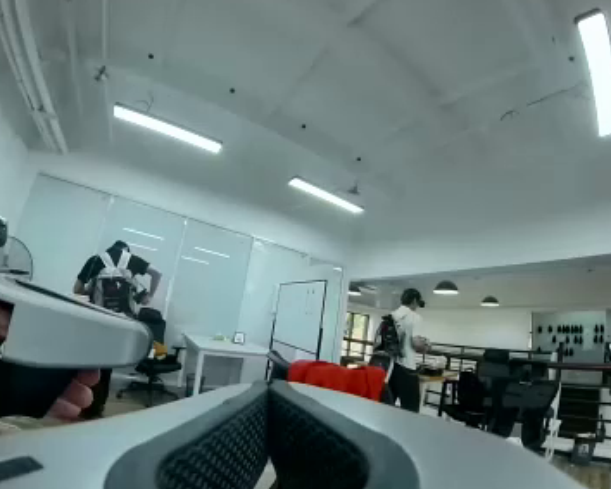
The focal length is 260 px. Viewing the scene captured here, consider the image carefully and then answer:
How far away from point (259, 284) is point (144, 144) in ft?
9.407

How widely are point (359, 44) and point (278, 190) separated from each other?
2735mm

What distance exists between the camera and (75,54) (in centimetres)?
182.3

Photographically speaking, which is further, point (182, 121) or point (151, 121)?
point (182, 121)

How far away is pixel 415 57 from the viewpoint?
238.2cm

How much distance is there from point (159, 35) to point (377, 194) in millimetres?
4257

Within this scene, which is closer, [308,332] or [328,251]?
[308,332]

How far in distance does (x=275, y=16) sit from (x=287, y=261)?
3544mm

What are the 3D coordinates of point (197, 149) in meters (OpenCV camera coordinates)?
(-1.676, -1.527, 3.768)

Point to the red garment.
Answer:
(335, 375)

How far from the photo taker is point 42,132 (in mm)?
2103

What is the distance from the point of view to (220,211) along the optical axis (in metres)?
3.944

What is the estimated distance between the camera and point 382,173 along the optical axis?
444.8 centimetres

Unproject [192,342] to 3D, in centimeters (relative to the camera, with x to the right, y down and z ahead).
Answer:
(-140.4, 125.2, 295.5)

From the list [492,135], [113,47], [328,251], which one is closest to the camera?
[113,47]

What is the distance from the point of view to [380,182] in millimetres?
4557

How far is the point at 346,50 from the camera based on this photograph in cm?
243.1

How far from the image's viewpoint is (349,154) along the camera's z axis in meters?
4.123
